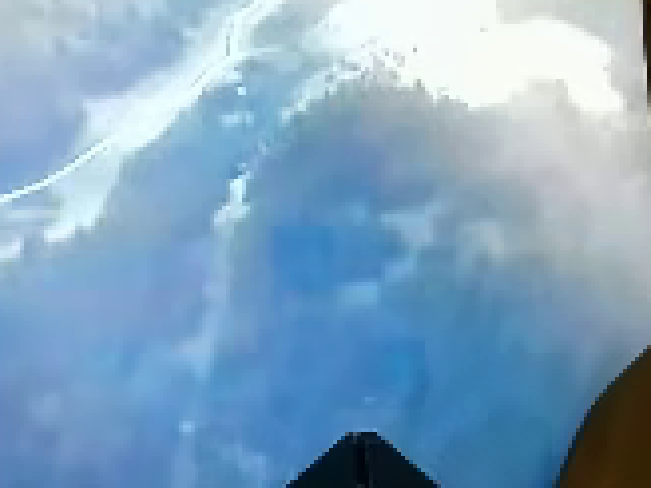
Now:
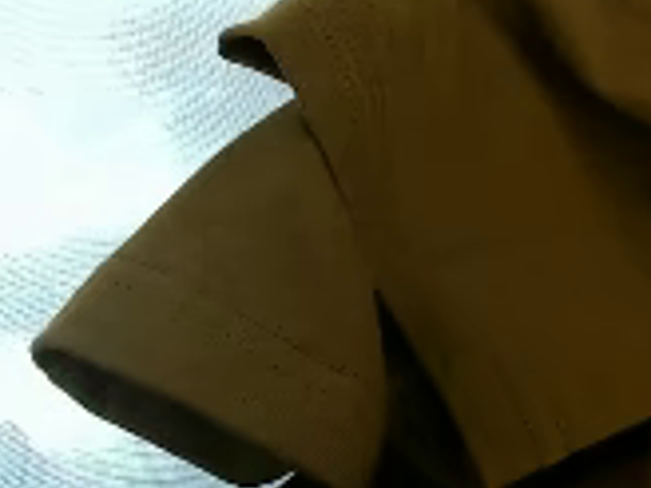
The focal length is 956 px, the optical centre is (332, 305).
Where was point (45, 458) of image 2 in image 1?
[580, 99]
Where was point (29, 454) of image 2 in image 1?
[572, 94]
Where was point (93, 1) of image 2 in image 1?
out of view
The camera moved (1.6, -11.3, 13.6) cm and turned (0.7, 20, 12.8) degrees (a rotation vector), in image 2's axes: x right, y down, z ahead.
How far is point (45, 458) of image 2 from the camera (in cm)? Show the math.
Same point in image 1: (580, 99)
Lens distortion: small
Corrected for the turn = (580, 99) rotated by (-0.7, -20, -12.8) degrees = (194, 103)
Disparity in y = 103 − 458 = -355 px
Pixels from centre = 103 − 305 = -202 px
Depth = (focal length × move down − pixels from centre × move ahead) ÷ disparity = (956 × (-11.3) − (-202) × 13.6) ÷ (-355) = (-10802.8 − (-2747.2)) ÷ (-355) = -8055.6 ÷ (-355) = 22.7 cm
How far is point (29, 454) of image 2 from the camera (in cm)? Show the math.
Same point in image 1: (572, 94)
Lens distortion: small
Corrected for the turn = (572, 94) rotated by (-0.7, -20, -12.8) degrees = (185, 100)
Disparity in y = 100 − 454 = -354 px
Pixels from centre = 100 − 305 = -205 px
Depth = (focal length × move down − pixels from centre × move ahead) ÷ disparity = (956 × (-11.3) − (-205) × 13.6) ÷ (-354) = (-10802.8 − (-2788)) ÷ (-354) = -8014.8 ÷ (-354) = 22.6 cm
